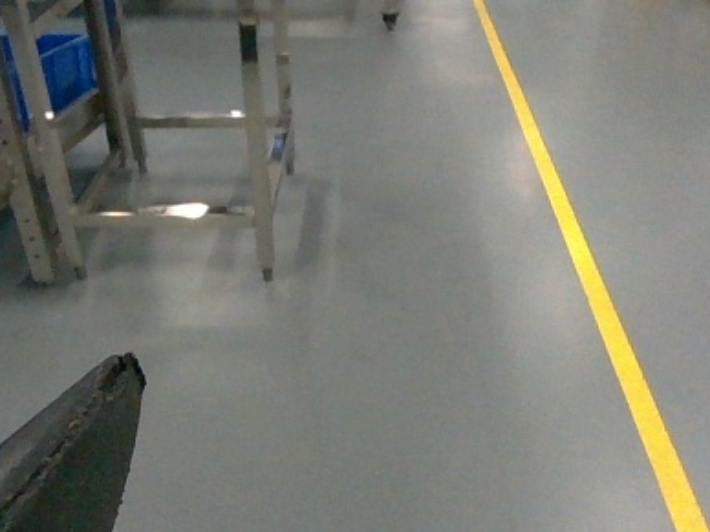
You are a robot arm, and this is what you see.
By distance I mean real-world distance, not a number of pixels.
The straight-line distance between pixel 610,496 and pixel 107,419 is 4.4 feet.
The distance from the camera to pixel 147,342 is 5.4 feet.
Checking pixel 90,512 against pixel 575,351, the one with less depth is pixel 90,512.
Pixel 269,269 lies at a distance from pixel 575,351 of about 2.4 feet.
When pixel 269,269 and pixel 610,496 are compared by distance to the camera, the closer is pixel 610,496.
